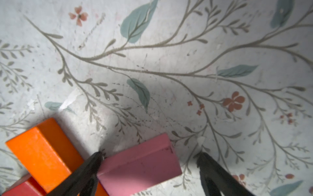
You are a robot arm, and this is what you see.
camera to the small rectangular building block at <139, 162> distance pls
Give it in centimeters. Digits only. 8.0
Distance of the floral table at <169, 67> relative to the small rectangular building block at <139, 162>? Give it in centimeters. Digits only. 6.8
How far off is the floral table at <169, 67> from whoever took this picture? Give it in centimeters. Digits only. 8.0
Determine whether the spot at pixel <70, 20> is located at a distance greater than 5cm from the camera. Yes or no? yes
